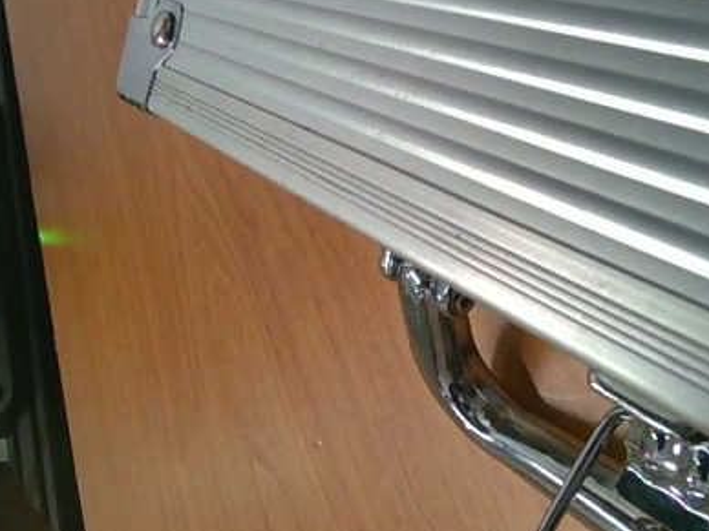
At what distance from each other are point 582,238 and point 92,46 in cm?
30.5

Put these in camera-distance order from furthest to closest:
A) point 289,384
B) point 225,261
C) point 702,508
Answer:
point 225,261, point 289,384, point 702,508

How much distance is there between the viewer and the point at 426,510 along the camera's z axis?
0.500 ft

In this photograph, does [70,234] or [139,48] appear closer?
[139,48]

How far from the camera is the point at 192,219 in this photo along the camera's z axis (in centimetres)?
23.8

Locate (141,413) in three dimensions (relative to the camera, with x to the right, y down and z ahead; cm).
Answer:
(-7.6, 5.3, 25.7)

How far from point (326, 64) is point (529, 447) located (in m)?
0.077

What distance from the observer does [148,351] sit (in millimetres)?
256

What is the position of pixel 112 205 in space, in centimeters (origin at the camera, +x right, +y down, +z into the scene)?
(-9.7, -2.4, 28.8)

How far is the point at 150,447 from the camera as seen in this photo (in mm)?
250

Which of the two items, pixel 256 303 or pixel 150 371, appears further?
pixel 150 371

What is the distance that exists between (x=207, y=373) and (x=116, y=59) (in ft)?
0.486

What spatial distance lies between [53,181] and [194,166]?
5.45 inches

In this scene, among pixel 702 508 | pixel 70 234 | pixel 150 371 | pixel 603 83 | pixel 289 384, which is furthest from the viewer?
pixel 70 234

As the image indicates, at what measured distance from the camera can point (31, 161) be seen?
1.222ft

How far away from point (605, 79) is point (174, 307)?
0.662 feet

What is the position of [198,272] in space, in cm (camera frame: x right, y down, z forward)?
(-5.0, 0.2, 23.2)

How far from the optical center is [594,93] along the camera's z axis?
0.062 meters

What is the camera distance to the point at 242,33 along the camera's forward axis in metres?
0.103

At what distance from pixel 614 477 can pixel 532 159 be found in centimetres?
6.5

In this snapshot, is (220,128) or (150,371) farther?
(150,371)

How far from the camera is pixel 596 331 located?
0.202 feet

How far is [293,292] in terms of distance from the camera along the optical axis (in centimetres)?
19.3
